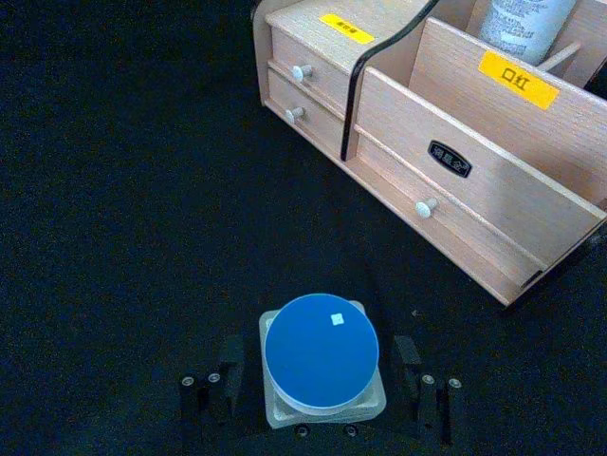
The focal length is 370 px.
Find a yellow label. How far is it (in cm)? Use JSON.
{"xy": [517, 78], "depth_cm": 22.4}
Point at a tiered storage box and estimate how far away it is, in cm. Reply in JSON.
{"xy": [455, 133], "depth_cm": 21.2}
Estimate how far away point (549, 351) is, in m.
0.228
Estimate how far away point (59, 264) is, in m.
0.260
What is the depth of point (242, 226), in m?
0.280
